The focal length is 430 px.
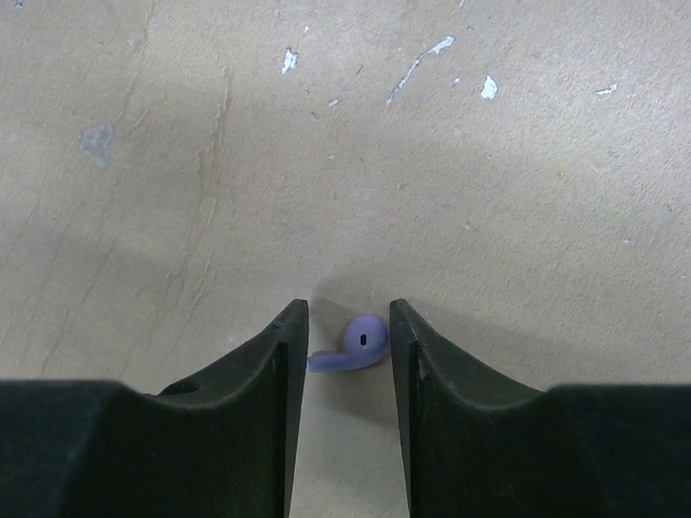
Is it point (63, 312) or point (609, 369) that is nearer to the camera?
point (609, 369)

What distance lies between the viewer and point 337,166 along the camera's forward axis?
0.153m

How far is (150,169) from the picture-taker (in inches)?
6.57

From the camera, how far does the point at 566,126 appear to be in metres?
0.138

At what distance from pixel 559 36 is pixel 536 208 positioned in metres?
0.056

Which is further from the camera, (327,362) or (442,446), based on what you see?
(327,362)

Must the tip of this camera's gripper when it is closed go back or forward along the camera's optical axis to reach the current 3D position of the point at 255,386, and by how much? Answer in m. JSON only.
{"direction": "back", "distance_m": 0.074}

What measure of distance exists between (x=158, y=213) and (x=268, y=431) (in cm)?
11.7

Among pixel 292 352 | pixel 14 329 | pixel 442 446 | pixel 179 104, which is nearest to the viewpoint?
pixel 442 446

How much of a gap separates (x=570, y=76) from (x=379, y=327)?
0.105 m

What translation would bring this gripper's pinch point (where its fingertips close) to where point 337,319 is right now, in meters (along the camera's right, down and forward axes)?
(-0.005, 0.005, 0.008)

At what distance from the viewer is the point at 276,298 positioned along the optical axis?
16.2 cm

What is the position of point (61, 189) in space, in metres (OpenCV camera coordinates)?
(-0.122, -0.032, 0.175)

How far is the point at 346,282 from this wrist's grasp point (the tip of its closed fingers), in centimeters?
1.1

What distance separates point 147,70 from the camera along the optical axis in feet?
0.537

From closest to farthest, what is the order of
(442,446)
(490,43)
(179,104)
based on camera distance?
(442,446) → (490,43) → (179,104)

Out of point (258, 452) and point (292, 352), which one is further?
point (292, 352)

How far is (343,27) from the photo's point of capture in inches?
5.85

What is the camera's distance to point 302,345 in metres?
0.134

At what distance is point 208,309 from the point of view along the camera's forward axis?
0.167m

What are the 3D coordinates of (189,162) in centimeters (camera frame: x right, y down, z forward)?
(-6.3, -4.0, 16.4)

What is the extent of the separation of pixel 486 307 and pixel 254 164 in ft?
0.325

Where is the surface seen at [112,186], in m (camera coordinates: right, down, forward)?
(-0.097, -0.032, 0.171)

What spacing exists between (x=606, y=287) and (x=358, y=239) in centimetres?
8.5

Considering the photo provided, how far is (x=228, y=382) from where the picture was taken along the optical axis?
0.078 m

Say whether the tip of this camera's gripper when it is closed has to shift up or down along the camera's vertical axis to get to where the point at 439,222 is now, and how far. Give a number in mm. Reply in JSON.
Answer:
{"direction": "up", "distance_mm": 30}

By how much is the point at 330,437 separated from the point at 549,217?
0.113m
